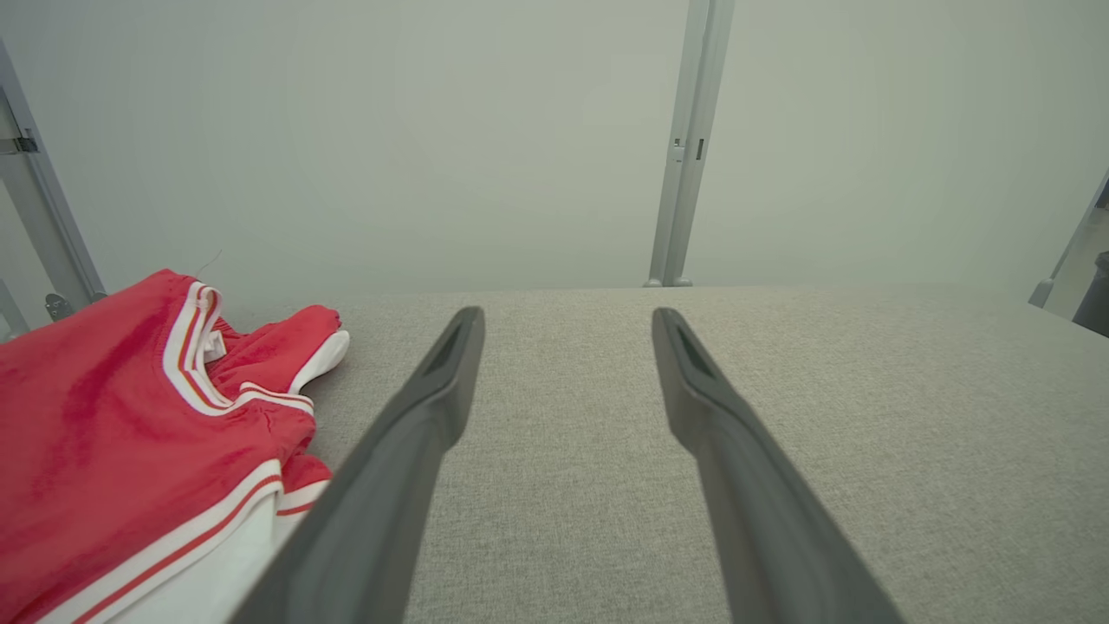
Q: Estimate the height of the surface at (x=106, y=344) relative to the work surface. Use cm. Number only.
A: 6.1
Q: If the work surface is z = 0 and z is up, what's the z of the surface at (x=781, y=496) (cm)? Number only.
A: 16.2
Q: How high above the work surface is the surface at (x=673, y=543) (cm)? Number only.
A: 0.0
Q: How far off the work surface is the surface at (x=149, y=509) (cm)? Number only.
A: 4.9
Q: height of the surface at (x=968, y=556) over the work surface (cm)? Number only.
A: 0.0
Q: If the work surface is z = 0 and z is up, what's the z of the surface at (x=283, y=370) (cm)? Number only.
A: 2.7
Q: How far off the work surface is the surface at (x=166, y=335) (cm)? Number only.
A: 4.6
